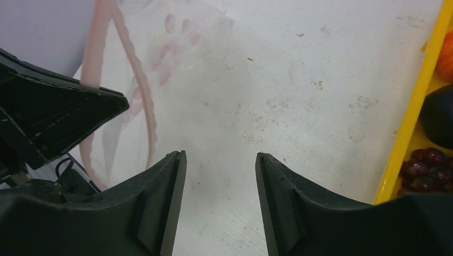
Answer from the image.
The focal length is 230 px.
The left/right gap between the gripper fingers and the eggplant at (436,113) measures 23.6 centimeters to the right.
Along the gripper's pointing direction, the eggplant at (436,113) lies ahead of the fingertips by 9.1 centimeters.
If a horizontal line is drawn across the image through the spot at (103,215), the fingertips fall above it.
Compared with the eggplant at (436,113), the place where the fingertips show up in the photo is lower.
